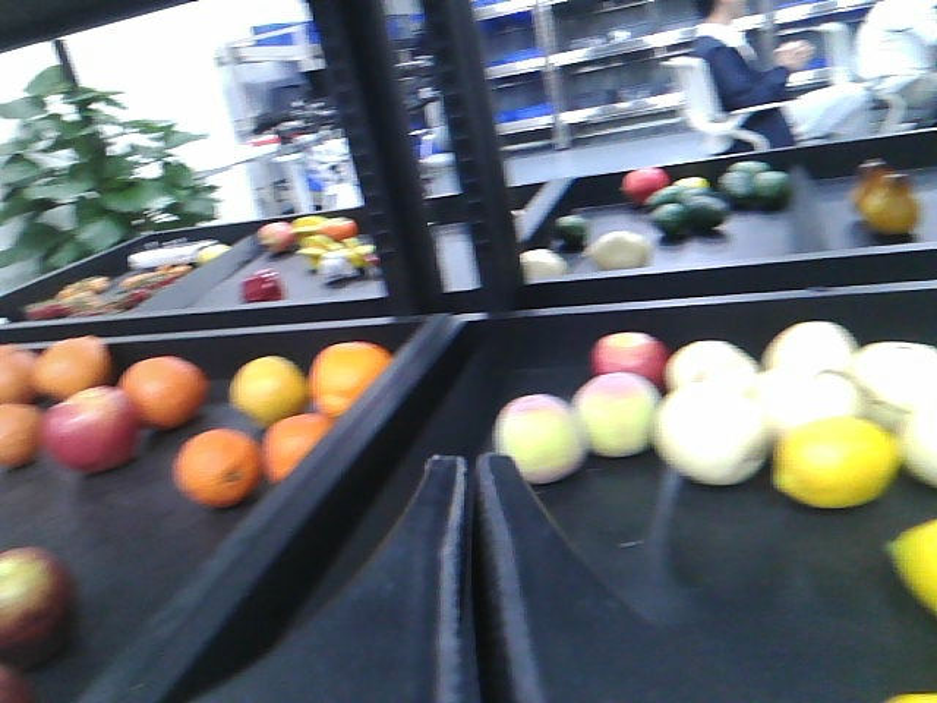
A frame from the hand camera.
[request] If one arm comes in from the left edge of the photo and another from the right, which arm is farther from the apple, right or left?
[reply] right
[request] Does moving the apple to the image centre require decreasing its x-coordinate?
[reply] no
